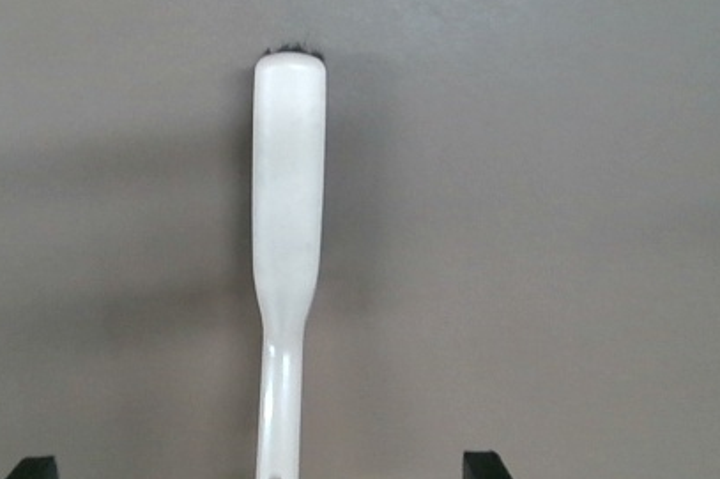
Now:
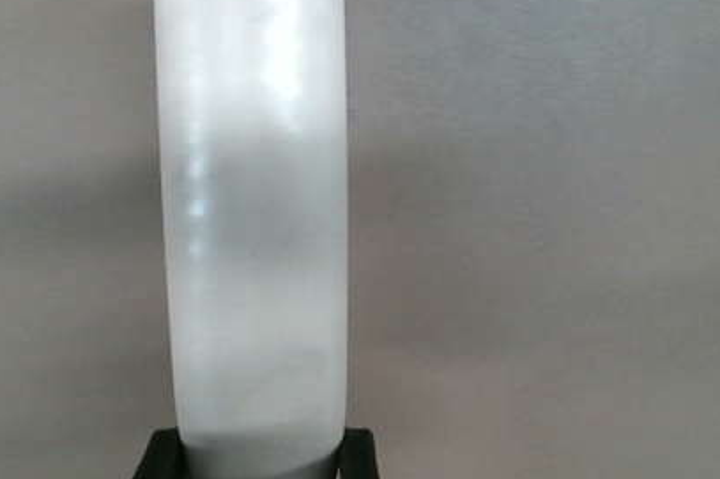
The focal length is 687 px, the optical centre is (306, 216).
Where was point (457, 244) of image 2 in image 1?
[233, 180]
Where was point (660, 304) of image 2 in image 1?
[340, 216]
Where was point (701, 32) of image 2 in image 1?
[360, 74]
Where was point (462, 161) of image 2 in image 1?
[236, 135]
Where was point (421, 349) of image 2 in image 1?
[214, 236]
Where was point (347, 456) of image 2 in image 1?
on the gripper
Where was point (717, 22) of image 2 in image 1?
[368, 69]
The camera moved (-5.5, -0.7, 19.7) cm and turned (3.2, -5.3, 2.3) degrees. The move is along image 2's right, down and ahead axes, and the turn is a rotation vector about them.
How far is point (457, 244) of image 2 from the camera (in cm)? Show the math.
Match in image 1: (233, 180)
Lens distortion: small
With the camera's turn undone = (233, 180) rotated by (-3.2, 5.3, -2.3) degrees = (296, 220)
Shift in x = 296 − 457 = -161 px
Pixels from centre = 296 − 306 = -10 px
Depth = (focal length × move right − pixels from centre × move ahead) / shift = (687 × (-5.5) − (-10) × 19.7) / (-161) = (-3778.5 − (-197)) / (-161) = -3581.5 / (-161) = 22.2 cm
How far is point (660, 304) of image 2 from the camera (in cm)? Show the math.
Match in image 1: (340, 216)
Lens distortion: small
With the camera's turn undone = (340, 216) rotated by (-3.2, 5.3, -2.3) degrees = (405, 252)
Shift in x = 405 − 660 = -255 px
Pixels from centre = 405 − 306 = 99 px
Depth = (focal length × move right − pixels from centre × move ahead) / shift = (687 × (-5.5) − 99 × 19.7) / (-255) = (-3778.5 − 1950.3) / (-255) = -5728.8 / (-255) = 22.5 cm
